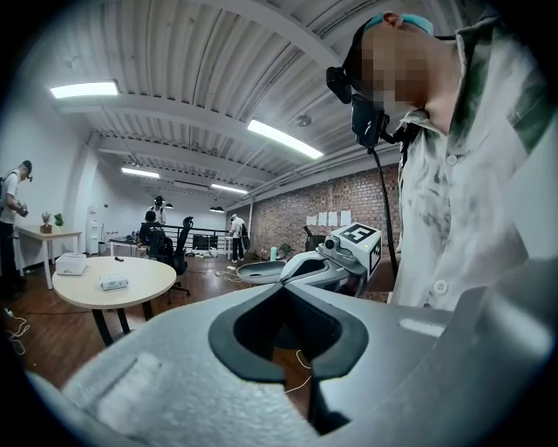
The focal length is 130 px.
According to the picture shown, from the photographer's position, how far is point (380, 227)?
1.848 metres

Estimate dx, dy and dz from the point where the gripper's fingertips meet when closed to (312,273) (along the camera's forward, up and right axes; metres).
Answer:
(0.067, -0.022, 0.038)

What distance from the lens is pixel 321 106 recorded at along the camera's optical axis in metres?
1.513

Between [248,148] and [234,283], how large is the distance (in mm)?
3007

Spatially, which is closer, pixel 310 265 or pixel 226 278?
pixel 310 265

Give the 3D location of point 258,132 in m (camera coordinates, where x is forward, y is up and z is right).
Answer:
(1.445, 1.103, -0.269)

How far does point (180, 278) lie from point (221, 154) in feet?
10.212

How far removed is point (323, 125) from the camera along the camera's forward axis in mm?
1885

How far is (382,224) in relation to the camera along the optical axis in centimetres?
183.1

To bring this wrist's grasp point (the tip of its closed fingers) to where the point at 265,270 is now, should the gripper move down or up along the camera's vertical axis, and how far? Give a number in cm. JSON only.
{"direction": "down", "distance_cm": 40.1}

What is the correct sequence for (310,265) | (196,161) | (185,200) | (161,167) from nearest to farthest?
1. (310,265)
2. (196,161)
3. (161,167)
4. (185,200)

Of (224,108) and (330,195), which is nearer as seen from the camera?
(224,108)

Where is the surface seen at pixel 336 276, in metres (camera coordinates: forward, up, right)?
(0.173, -0.080, 0.081)

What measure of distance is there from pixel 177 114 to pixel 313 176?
302.7 cm

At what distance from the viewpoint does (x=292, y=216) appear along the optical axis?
3719 millimetres

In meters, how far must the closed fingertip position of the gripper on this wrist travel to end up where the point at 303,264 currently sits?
0.108

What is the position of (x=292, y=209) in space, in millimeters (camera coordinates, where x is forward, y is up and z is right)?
(3753, 339, 357)

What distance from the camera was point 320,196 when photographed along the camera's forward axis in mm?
2956

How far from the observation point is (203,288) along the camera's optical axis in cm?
205.4

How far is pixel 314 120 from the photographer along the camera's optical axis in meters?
1.816

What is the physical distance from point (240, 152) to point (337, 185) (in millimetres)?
2428

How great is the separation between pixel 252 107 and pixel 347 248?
234.1 cm

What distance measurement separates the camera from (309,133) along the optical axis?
84.13 inches

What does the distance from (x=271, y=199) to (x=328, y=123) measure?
3268 mm

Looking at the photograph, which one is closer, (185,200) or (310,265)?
(310,265)

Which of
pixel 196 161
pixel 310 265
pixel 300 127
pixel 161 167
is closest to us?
pixel 310 265

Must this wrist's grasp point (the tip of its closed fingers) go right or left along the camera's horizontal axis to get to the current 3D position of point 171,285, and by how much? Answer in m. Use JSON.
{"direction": "left", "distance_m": 0.751}
